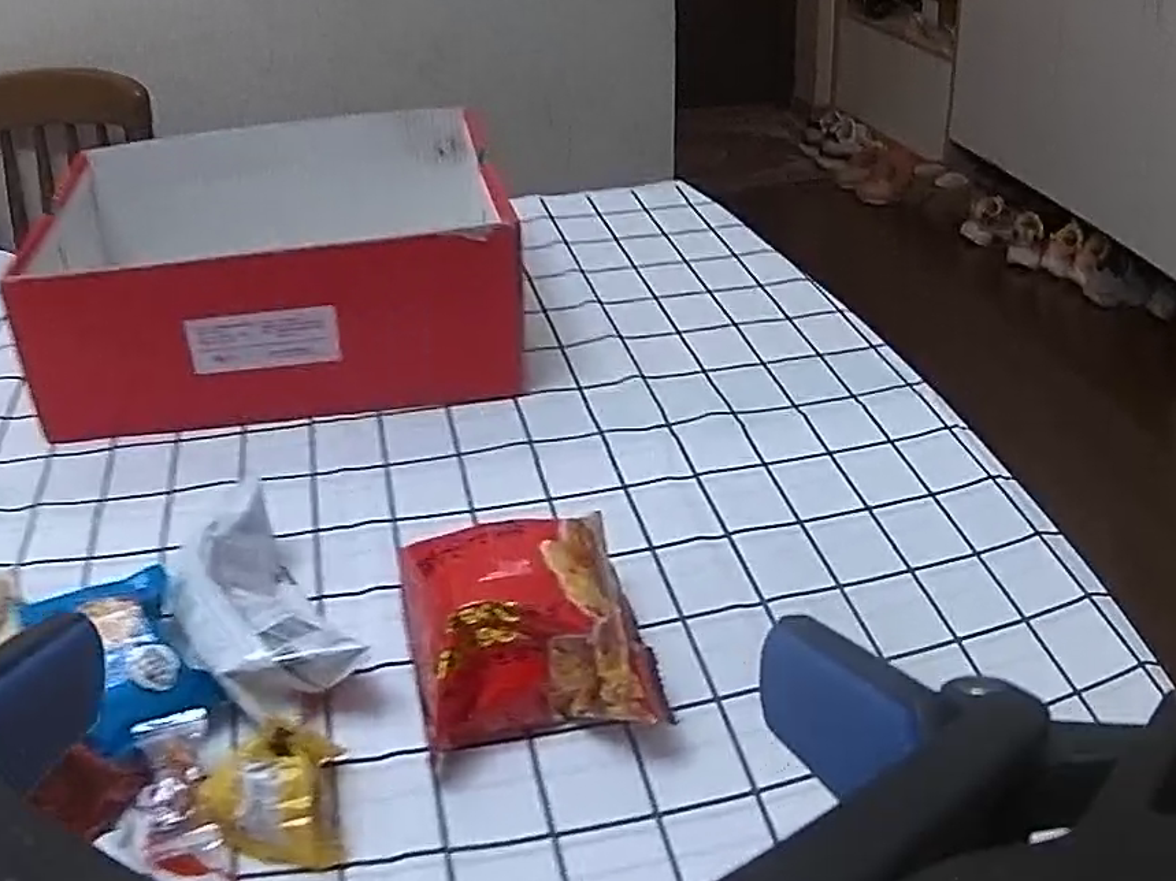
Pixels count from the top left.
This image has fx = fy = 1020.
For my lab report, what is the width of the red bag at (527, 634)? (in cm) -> 8.3 cm
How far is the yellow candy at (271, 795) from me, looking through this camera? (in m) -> 0.318 m
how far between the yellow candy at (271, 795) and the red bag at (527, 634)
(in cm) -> 10.9 cm
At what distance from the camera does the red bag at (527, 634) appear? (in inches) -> 14.3 in
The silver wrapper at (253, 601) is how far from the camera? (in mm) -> 417 mm
